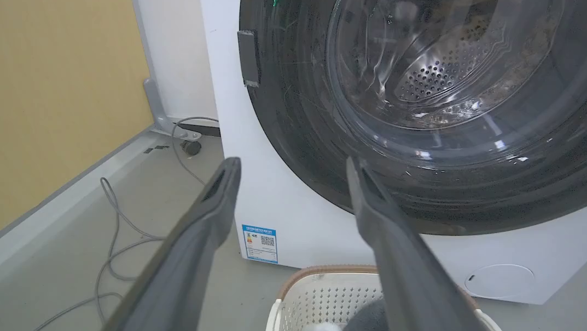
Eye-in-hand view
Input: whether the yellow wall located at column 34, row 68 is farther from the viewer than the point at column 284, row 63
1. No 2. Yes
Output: 2.
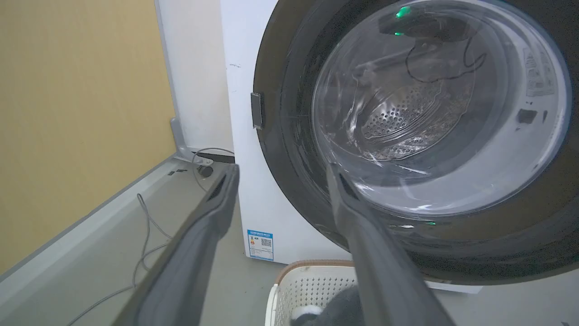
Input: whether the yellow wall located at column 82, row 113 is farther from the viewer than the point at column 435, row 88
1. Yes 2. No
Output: 1.
